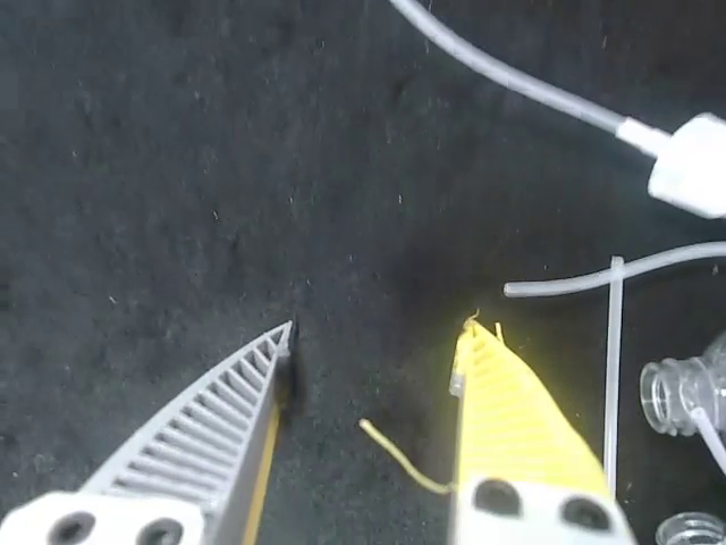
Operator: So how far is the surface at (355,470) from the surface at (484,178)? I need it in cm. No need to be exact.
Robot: 10 centimeters.
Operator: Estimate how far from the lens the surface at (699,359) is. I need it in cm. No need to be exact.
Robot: 14 centimeters.
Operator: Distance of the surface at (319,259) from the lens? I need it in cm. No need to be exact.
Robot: 17 centimeters.
